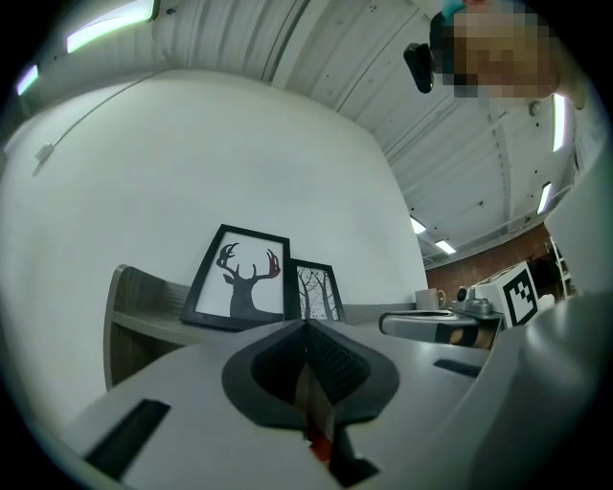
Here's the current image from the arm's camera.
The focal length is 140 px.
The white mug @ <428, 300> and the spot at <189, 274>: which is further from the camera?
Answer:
The white mug @ <428, 300>.
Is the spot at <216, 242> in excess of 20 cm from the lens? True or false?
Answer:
True.
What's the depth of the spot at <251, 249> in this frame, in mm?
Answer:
Approx. 268 mm.
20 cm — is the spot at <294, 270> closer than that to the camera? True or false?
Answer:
False.
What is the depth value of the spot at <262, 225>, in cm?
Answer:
Approx. 33.0 cm.
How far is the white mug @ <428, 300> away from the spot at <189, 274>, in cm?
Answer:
Approx. 68.9 cm.
